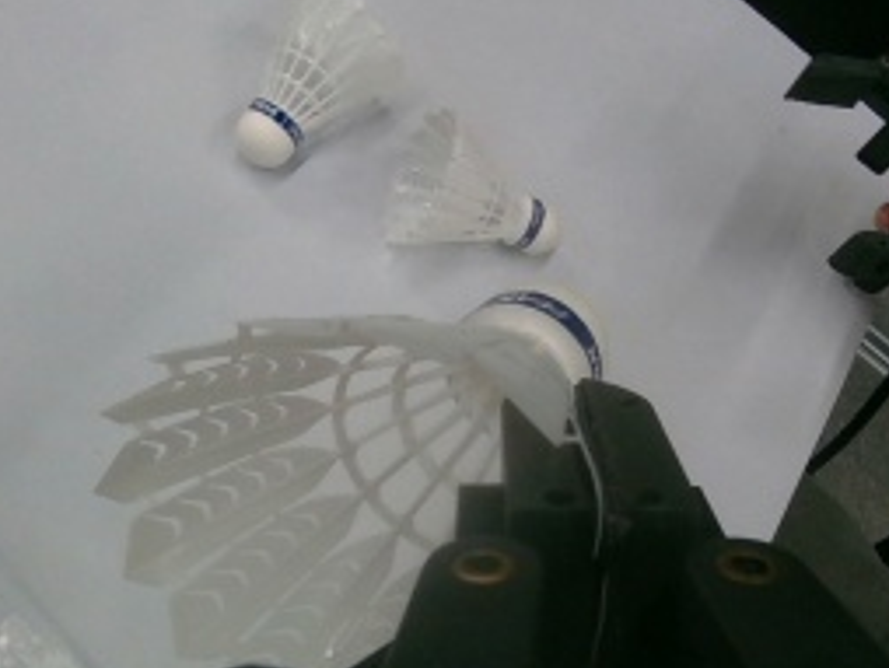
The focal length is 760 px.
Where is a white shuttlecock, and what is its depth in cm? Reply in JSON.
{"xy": [337, 57], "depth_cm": 33.1}
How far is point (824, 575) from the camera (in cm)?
51.6
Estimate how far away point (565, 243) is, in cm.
39.3
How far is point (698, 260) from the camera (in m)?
0.422
